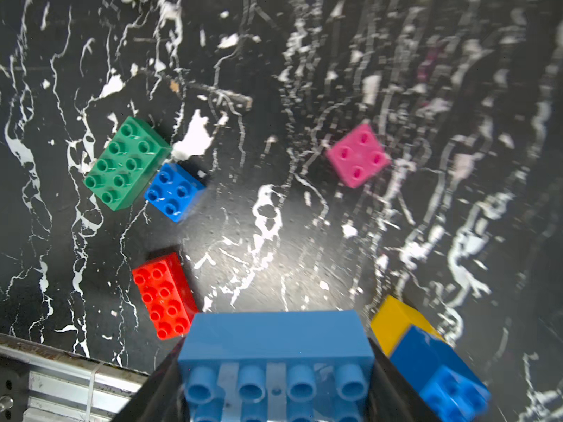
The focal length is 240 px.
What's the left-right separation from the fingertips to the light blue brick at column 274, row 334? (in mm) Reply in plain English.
Probably 2 mm left.
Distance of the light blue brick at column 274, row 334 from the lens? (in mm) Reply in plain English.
It's roughly 77 mm from the lens.
